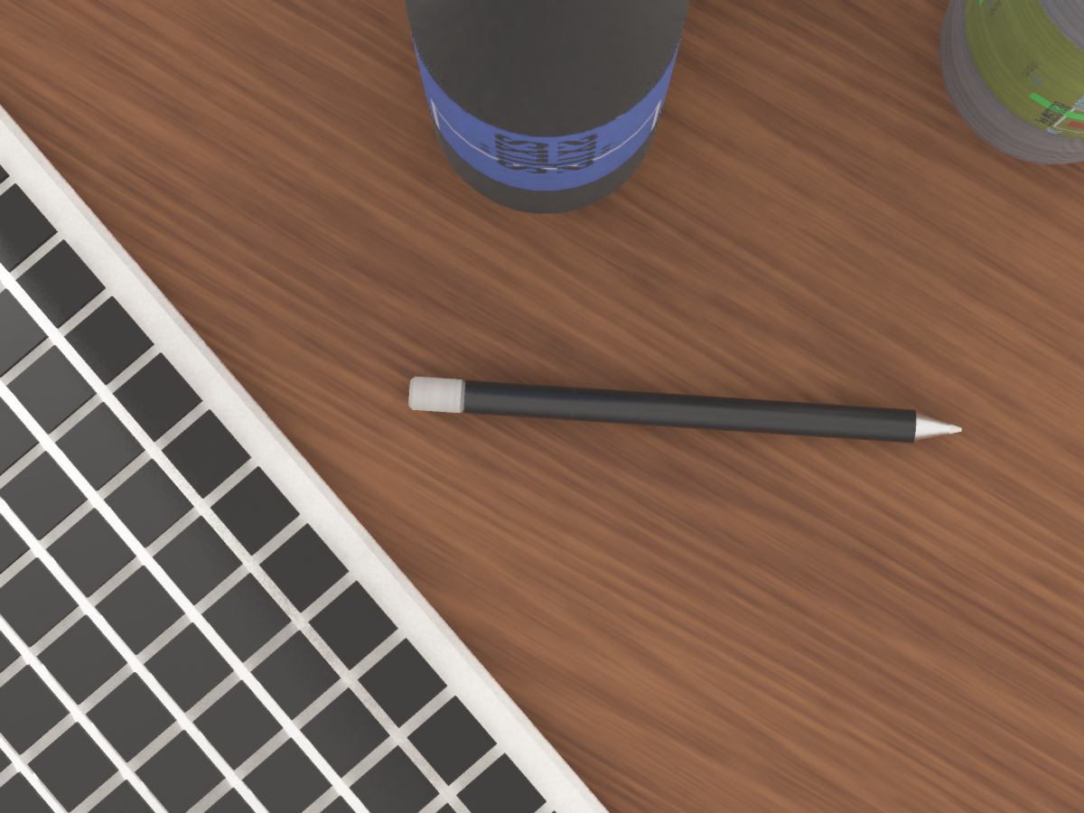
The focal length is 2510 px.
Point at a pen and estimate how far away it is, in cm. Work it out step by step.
Position in the image: (674, 410)
Edges: (409, 392), (961, 429)
Apparent size = sqrt((961 - 409)**2 + (429 - 392)**2) = 553 px
Actual size ~ 14.2 cm
Distance from the camera = focal length * actual size / apparent size = 2510 * 14.2 / 553 = 64.5 cm
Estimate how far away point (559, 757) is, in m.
0.633
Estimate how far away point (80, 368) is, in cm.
63.7
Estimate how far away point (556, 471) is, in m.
0.650
